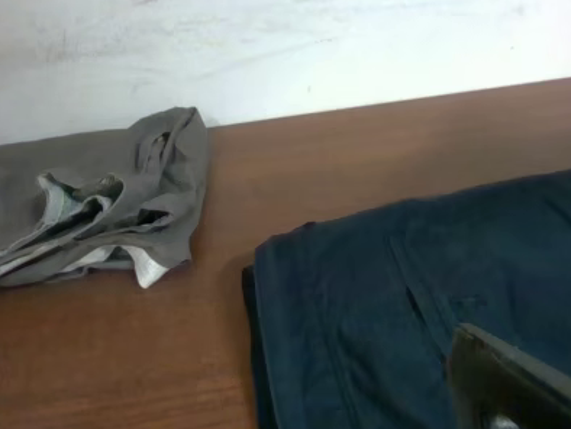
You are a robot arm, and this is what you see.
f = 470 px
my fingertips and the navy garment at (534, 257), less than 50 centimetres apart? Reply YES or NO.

YES

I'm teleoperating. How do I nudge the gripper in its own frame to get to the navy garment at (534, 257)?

22.0 centimetres right / 11.7 centimetres down / 20.1 centimetres forward

